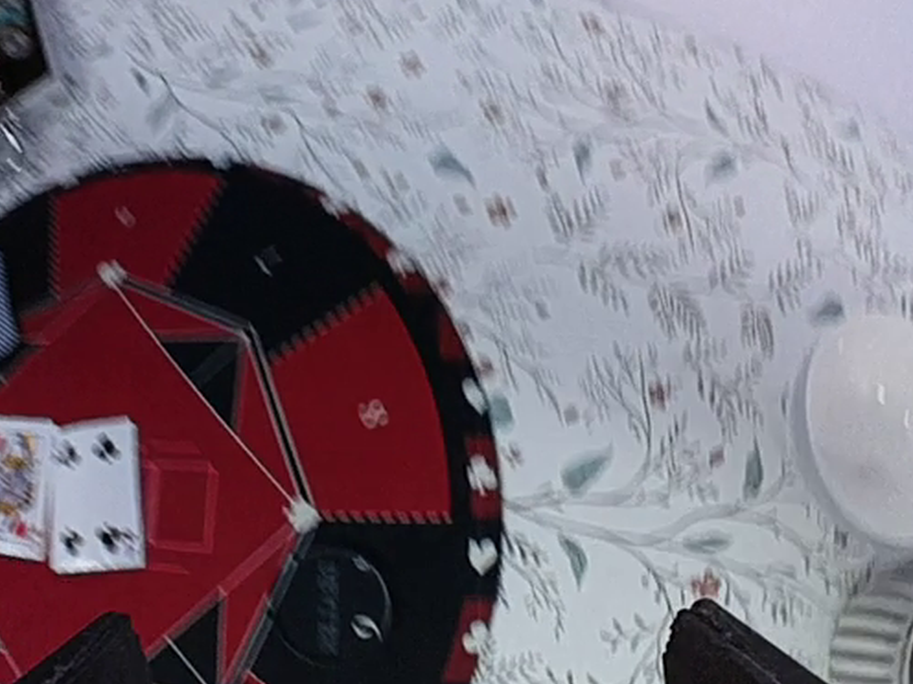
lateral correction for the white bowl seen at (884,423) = right
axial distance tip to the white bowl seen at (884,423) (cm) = 16
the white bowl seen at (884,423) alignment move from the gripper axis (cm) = right by 26 and down by 7
